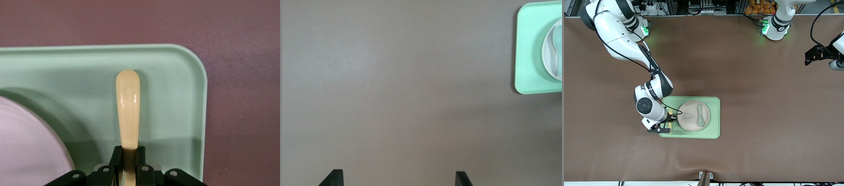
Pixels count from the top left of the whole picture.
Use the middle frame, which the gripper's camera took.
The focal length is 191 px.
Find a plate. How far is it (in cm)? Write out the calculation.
Position in the image: (547, 51)
Edge pixels: (554, 23), (554, 77)
Size in pixels = 77 - 23 = 54 px
Actual size ≈ 15.6 cm
Distance = focal length · actual size / size in pixels = 191 · 15.6 / 54 = 55.2 cm
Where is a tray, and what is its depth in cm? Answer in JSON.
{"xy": [527, 50], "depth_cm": 58.0}
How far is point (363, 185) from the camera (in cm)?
67.1
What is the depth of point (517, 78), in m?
0.598
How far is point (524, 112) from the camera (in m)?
0.624
